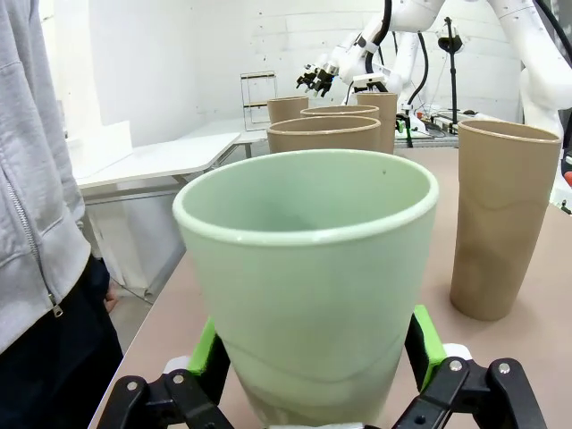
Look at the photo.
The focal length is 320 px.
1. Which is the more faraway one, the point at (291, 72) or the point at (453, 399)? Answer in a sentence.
Comparing how far the point at (291, 72) and the point at (453, 399) are from the camera, the farther is the point at (291, 72).
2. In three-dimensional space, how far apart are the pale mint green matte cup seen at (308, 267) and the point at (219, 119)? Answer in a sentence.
The point at (219, 119) lies at a distance from the pale mint green matte cup seen at (308, 267) of about 351 centimeters.
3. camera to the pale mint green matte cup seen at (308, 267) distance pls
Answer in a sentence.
Measured from the camera, the pale mint green matte cup seen at (308, 267) is 6 centimeters away.
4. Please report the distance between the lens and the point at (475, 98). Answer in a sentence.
From the viewpoint of this photo, the point at (475, 98) is 314 centimeters away.
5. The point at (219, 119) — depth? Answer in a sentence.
The point at (219, 119) lies at roughly 331 centimeters from the camera.
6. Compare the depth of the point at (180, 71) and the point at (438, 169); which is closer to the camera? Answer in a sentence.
The nearer to the camera, of the point at (180, 71) and the point at (438, 169), is the point at (438, 169).
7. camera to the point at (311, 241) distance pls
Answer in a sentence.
The point at (311, 241) sits 6 centimeters from the camera.
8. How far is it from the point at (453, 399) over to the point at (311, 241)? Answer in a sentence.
Measured in 3D, the distance from the point at (453, 399) to the point at (311, 241) is 6 centimeters.
